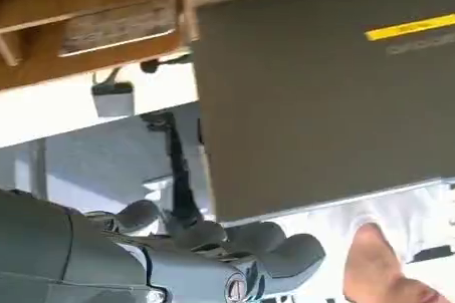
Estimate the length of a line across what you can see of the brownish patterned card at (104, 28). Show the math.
Actual span: about 5.7 cm
Edges: (63, 39), (177, 11)
Span in pixels = sqrt((177 - 63)^2 + (39 - 11)^2) = 117 px
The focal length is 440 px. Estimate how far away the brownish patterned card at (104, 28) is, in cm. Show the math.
Depth = focal length * actual span / span in pixels = 440 * 5.7 / 117 = 21.4 cm
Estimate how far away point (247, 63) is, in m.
0.349
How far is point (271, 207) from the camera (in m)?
0.249
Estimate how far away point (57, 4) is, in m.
0.228
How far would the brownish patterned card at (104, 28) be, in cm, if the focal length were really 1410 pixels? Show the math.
Depth = focal length * actual span / span in pixels = 1410 * 5.7 / 117 = 68.7 cm
